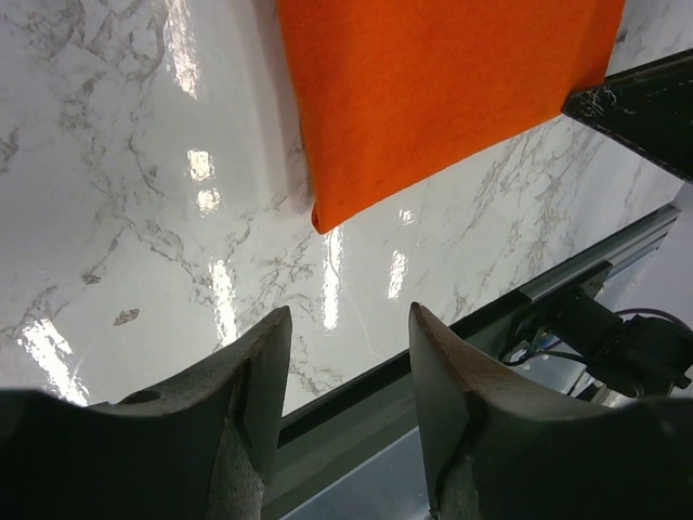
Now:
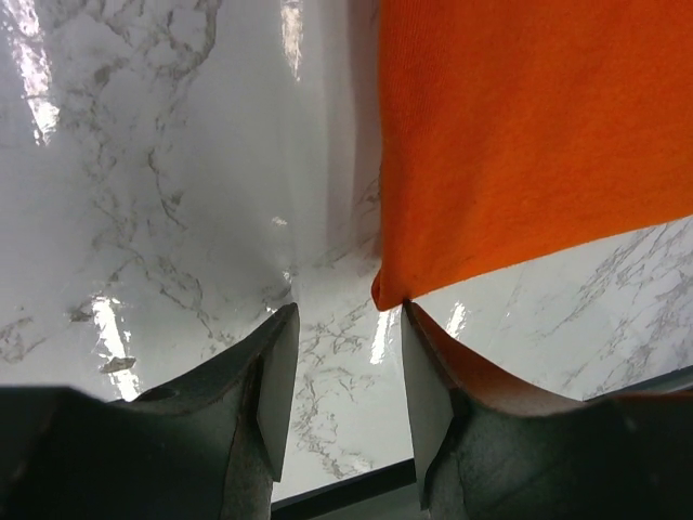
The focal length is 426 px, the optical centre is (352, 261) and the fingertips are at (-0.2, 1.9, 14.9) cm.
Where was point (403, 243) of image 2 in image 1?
[328, 178]
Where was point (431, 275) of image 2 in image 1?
[354, 200]
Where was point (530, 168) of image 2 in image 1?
[408, 107]
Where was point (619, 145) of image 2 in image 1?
[469, 80]
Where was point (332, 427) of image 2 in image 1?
[303, 348]
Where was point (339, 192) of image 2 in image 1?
[272, 149]
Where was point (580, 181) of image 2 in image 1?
[448, 111]
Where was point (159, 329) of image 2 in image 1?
[154, 281]
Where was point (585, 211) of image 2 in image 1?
[457, 133]
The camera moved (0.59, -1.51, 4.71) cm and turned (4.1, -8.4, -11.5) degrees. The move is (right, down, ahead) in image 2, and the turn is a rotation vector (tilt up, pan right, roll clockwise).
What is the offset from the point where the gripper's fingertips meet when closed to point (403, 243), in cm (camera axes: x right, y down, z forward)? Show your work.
Match in image 1: (328, 178)
Lens distortion: small
Without the rotation = (328, 178) rotated by (-4.1, 8.4, 11.5) degrees = (404, 212)
Disparity in y = 212 − 243 = -31 px
Pixels from centre = 212 − 261 = -49 px
Depth = (focal length × move down − pixels from centre × move ahead) ÷ disparity = (426 × (-1.51) − (-49) × 4.71) ÷ (-31) = (-643.26 − (-230.79)) ÷ (-31) = -412.47 ÷ (-31) = 13.3 cm
Right of the camera = (x − centre x) × depth ÷ focal length = (403 − 352) × 13.3 ÷ 426 = 1.6 cm
Down from the camera = (y − centre y) × depth ÷ focal length = (243 − 261) × 13.3 ÷ 426 = -0.6 cm
Offset = (right, down, depth) − fingertips = (1.6, -0.6, 13.3) − (-0.2, 1.9, 14.9) = (1.8, -2.5, -1.6) cm
If I closed now, would that point be between the fingertips? no
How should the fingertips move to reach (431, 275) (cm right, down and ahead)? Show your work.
Match in image 1: (354, 200)
Lens distortion: small
Without the rotation = (354, 200) rotated by (-4.1, 8.4, 11.5) degrees = (426, 238)
Disparity in y = 238 − 275 = -37 px
Pixels from centre = 238 − 261 = -23 px
Depth = (focal length × move down − pixels from centre × move ahead) ÷ disparity = (426 × (-1.51) − (-23) × 4.71) ÷ (-37) = (-643.26 − (-108.33)) ÷ (-37) = -534.93 ÷ (-37) = 14.5 cm
Right of the camera = (x − centre x) × depth ÷ focal length = (431 − 352) × 14.5 ÷ 426 = 2.7 cm
Down from the camera = (y − centre y) × depth ÷ focal length = (275 − 261) × 14.5 ÷ 426 = 0.5 cm
Offset = (right, down, depth) − fingertips = (2.7, 0.5, 14.5) − (-0.2, 1.9, 14.9) = (2.9, -1.4, -0.4) cm
If I closed now, would that point be between the fingertips? maybe
